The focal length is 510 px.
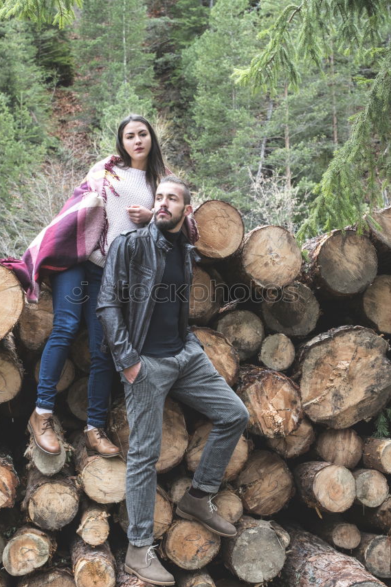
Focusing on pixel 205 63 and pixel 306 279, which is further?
pixel 205 63

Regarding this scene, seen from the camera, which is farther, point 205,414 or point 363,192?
point 363,192

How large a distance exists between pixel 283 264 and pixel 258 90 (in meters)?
1.73

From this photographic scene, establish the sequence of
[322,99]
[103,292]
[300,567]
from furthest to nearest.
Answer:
[322,99] > [300,567] > [103,292]

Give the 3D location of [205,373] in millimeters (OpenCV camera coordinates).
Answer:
(56, 471, 3005)

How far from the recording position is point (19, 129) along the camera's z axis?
1773cm

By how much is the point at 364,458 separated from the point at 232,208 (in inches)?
78.6

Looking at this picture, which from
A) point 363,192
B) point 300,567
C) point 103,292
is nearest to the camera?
point 103,292

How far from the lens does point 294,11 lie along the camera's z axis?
404 centimetres

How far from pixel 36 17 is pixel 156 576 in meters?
3.89

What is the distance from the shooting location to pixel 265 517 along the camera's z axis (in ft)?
12.1

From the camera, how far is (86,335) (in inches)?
131

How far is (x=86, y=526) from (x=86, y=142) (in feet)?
61.5

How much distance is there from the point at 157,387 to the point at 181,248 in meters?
0.82

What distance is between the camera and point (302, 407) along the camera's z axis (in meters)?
3.44

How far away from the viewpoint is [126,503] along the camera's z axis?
117 inches

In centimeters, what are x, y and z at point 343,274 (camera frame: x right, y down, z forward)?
(105, -13, 364)

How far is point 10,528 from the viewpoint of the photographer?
295 cm

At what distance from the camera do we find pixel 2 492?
2.81 m

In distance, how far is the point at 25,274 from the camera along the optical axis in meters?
2.98

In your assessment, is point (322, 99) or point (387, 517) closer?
point (387, 517)

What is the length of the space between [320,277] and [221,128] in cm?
1567

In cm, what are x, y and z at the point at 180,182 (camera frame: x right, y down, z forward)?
(-9, -64, 294)
